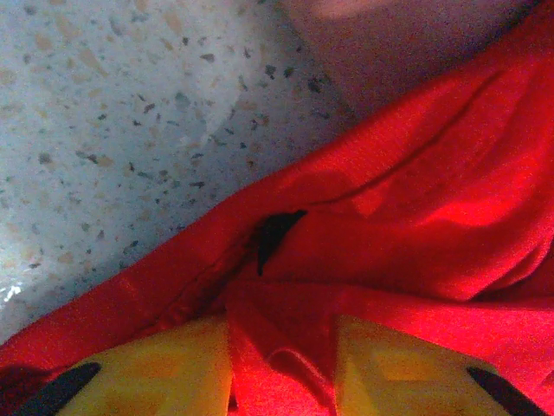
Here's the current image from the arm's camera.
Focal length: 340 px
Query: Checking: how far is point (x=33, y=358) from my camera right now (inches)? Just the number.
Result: 2.8
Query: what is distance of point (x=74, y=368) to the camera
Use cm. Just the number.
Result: 6.2
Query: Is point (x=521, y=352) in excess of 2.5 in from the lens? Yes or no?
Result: Yes
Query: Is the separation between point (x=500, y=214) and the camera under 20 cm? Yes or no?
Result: Yes
